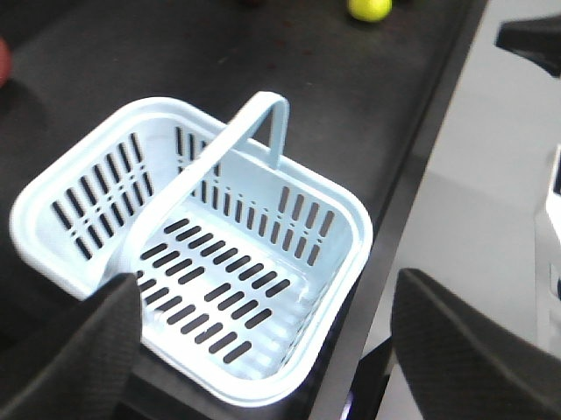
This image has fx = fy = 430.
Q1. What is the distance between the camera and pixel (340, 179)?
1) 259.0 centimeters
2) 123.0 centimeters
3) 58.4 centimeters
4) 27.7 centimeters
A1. 3

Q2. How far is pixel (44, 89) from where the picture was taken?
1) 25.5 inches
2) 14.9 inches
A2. 1

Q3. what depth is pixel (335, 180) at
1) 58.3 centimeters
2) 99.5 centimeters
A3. 1

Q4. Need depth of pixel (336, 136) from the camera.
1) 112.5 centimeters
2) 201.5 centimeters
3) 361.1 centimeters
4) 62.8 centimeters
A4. 4

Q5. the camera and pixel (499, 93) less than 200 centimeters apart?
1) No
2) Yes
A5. 2

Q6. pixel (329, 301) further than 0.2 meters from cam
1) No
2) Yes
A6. 2

